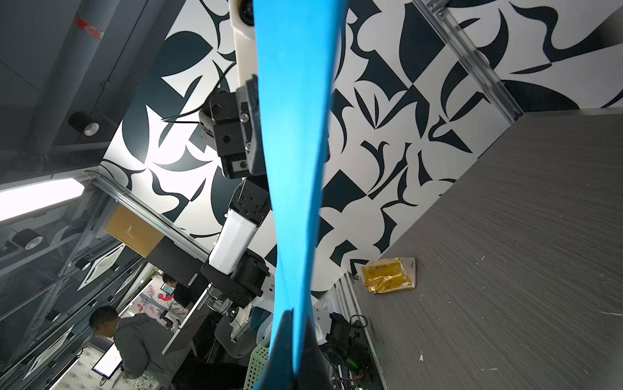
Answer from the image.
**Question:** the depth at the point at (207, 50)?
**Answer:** The point at (207, 50) sits about 620 mm away.

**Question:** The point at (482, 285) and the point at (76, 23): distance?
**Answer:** Roughly 2493 mm.

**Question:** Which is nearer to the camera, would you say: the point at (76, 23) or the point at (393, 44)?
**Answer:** the point at (393, 44)

